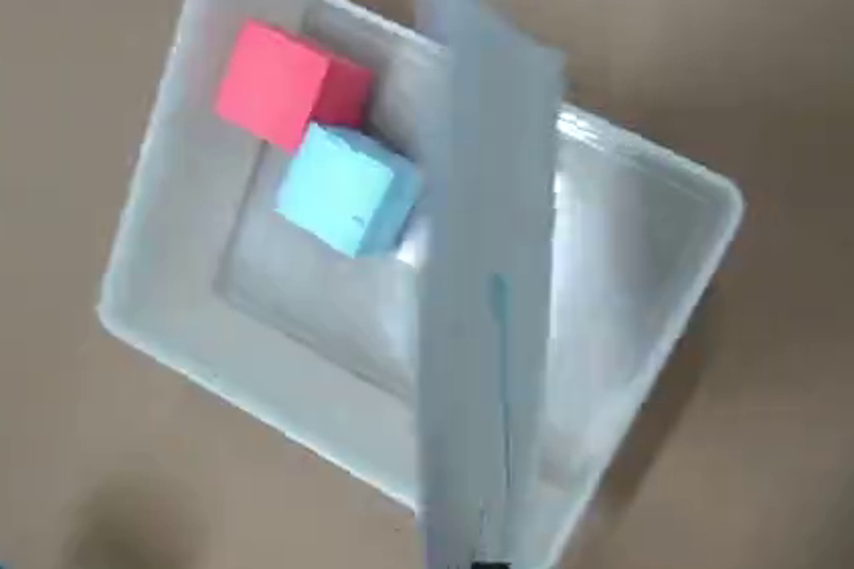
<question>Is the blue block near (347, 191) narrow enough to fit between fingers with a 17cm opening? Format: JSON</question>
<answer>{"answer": true}</answer>
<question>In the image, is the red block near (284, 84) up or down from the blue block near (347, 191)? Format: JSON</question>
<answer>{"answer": "up"}</answer>
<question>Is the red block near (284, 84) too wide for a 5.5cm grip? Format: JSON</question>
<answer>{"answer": true}</answer>
